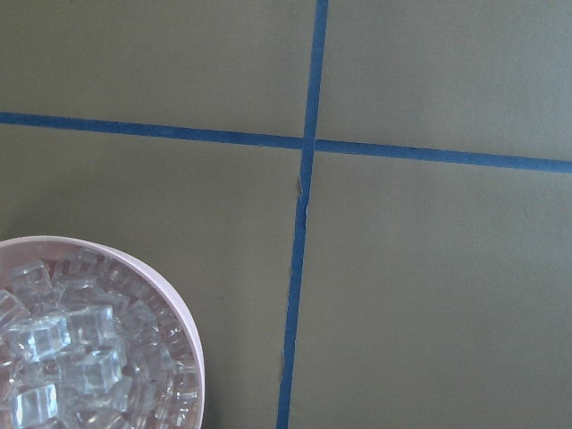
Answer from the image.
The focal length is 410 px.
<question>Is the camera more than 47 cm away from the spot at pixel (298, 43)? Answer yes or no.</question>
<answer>no</answer>
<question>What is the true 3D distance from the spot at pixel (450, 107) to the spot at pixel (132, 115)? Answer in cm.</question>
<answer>27.1 cm or so.</answer>
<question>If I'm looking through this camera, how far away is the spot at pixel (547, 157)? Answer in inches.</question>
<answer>Roughly 13.8 in.</answer>
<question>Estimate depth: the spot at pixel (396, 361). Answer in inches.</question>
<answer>The depth is 14.1 in.</answer>
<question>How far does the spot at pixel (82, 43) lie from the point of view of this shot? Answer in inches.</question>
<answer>13.9 in from the camera.</answer>
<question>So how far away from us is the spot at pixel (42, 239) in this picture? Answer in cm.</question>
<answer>Approximately 26.2 cm.</answer>
